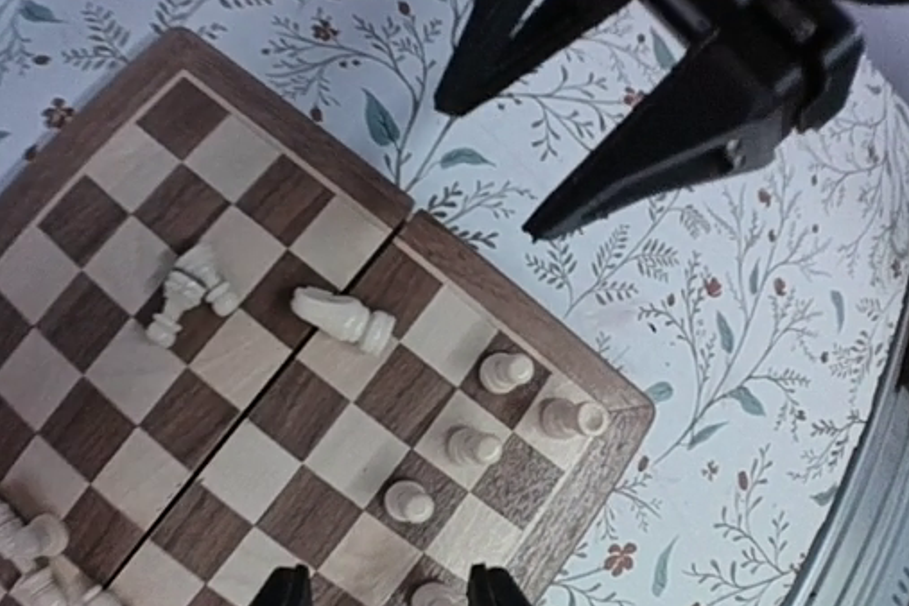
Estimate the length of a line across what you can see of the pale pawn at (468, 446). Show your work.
True span ≈ 2.2 cm
Opposite edges: (447, 446), (502, 446)
Span in the image = 502 − 447 = 55 px
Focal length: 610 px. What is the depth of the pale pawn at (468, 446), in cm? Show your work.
Depth = focal length × true span / span in the image = 610 × 2.2 / 55 = 24.4 cm
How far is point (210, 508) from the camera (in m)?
0.213
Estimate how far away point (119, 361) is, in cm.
22.0
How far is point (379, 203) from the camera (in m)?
0.253
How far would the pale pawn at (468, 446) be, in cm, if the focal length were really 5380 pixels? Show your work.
Depth = focal length × true span / span in the image = 5380 × 2.2 / 55 = 215.2 cm
